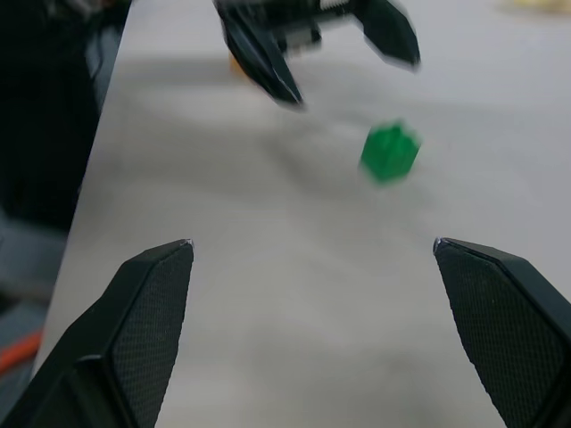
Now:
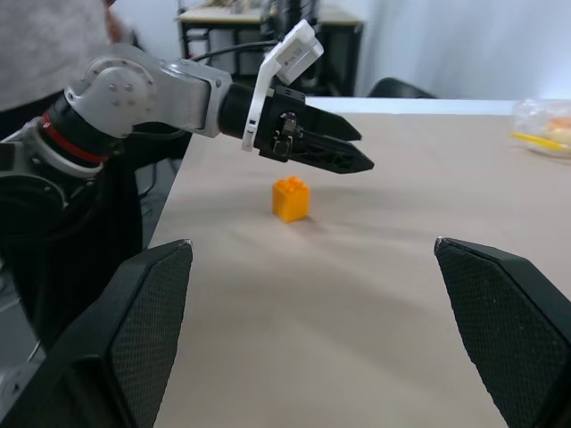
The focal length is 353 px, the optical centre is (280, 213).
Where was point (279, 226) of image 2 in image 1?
[235, 88]
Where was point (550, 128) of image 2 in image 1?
out of view
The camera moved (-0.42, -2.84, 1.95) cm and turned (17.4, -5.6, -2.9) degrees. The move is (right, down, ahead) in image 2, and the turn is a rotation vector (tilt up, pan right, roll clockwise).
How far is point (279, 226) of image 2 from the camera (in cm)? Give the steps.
In image 1: (235, 88)
Lens distortion: small
With the camera's turn undone = (235, 88) rotated by (-17.4, 5.6, 2.9) degrees = (275, 199)
Shift in y = 199 − 226 = -27 px
Pixels from centre = 199 − 213 = -14 px
Depth = (focal length × move down − pixels from centre × move ahead) ÷ shift = (353 × (-2.84) − (-14) × 1.95) ÷ (-27) = (-1002.52 − (-27.3)) ÷ (-27) = -975.22 ÷ (-27) = 36.1 cm
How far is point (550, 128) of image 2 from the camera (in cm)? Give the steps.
In image 1: out of view, so can't triangulate
Estimated depth ≈ 55.9 cm
